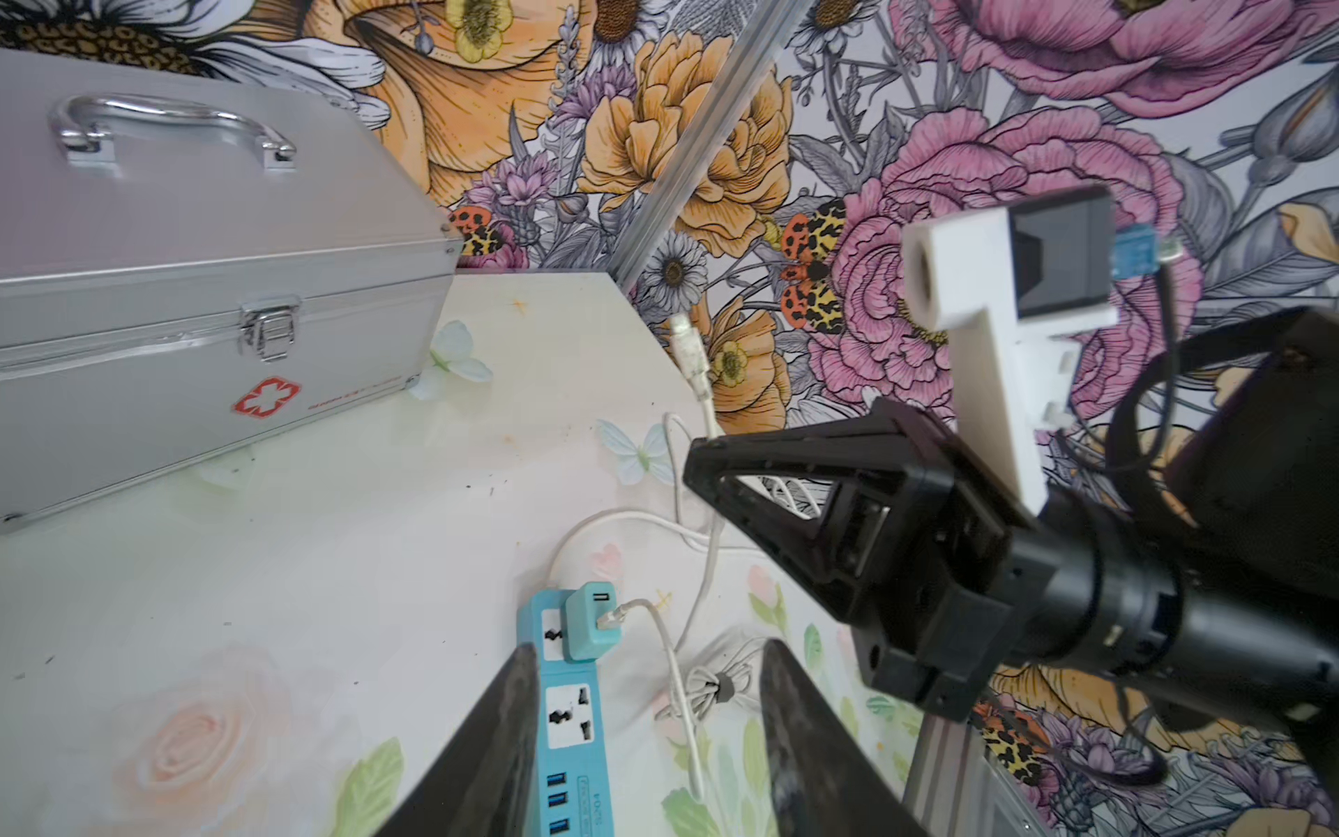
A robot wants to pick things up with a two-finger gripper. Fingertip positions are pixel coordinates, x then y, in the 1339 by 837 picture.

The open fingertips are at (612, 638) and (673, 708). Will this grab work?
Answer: No

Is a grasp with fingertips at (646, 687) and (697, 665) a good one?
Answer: Yes

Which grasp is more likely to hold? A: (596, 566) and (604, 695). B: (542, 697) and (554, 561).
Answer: A

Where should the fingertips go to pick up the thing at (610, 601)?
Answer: [[569, 581], [616, 663]]

